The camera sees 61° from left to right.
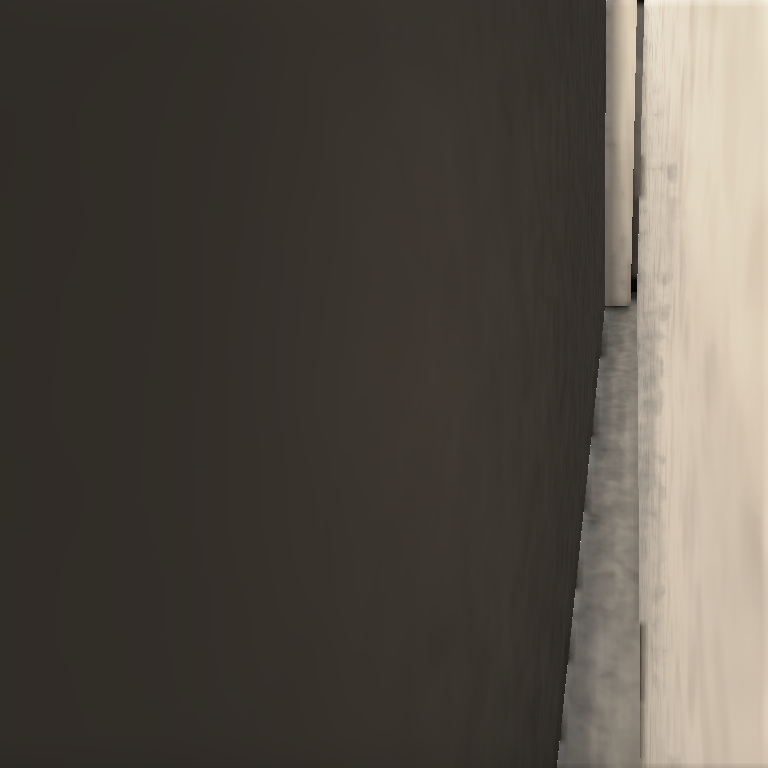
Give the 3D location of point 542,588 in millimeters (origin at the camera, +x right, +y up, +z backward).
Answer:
(158, -204, -650)

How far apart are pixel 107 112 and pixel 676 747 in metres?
0.339

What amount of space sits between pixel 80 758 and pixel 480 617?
0.300 m

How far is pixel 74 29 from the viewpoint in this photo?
0.309ft

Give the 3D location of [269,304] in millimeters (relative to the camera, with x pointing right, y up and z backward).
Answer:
(-26, 18, -147)

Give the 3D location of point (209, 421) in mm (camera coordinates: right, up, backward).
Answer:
(-34, -7, -126)

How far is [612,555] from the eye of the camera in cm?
115.0

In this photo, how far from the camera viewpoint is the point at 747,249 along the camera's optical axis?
143mm

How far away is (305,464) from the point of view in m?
0.164

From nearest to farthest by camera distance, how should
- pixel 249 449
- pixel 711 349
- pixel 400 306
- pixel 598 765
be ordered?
pixel 249 449, pixel 711 349, pixel 400 306, pixel 598 765

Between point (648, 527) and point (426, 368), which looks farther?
point (648, 527)

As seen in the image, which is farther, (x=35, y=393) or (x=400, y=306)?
(x=400, y=306)

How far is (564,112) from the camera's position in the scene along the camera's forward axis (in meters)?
0.768

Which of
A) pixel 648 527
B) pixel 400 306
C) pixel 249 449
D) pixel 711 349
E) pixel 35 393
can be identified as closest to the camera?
pixel 35 393

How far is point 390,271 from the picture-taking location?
220 millimetres

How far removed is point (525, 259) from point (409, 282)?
289 millimetres

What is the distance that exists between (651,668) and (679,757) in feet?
1.040

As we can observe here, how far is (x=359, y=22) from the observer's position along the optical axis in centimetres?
19.1

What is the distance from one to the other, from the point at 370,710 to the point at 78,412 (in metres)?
0.158

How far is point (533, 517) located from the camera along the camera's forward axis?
57.6cm

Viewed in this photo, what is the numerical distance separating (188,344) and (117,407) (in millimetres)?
21

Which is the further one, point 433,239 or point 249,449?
point 433,239

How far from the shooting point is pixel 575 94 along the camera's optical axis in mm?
909
